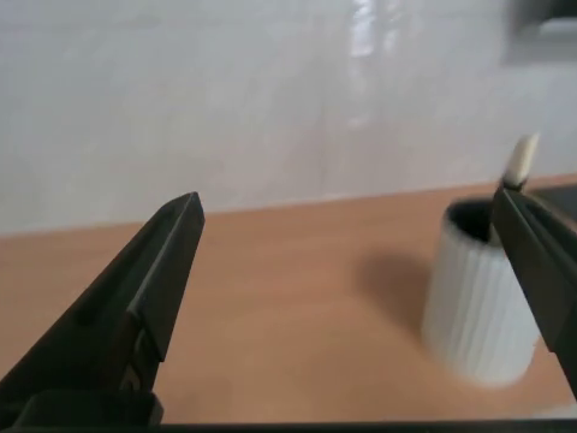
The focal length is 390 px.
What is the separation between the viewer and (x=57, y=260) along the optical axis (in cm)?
73.9

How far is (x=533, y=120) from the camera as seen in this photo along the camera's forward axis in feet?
3.037

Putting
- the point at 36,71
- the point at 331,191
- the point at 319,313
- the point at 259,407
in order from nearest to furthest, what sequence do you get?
1. the point at 259,407
2. the point at 319,313
3. the point at 36,71
4. the point at 331,191

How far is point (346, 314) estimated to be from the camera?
58.5 cm

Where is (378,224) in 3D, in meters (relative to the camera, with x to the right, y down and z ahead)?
(0.188, 0.016, 0.807)

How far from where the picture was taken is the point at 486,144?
3.103ft

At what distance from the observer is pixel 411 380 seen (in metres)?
0.481

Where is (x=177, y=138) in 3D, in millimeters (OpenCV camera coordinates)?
(-232, -164, 847)

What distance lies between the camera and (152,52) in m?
0.754

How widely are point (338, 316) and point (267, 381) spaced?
14.6 centimetres

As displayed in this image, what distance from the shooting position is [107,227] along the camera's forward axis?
82.8 cm

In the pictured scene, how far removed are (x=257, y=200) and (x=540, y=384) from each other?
2.186 ft

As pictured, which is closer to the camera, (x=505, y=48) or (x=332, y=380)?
(x=332, y=380)

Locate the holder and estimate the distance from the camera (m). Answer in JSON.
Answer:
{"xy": [480, 301], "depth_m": 0.427}

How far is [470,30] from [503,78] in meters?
0.145

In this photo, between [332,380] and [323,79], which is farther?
[323,79]

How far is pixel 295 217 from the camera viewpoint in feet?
2.764

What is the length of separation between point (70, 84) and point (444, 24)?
0.744 meters
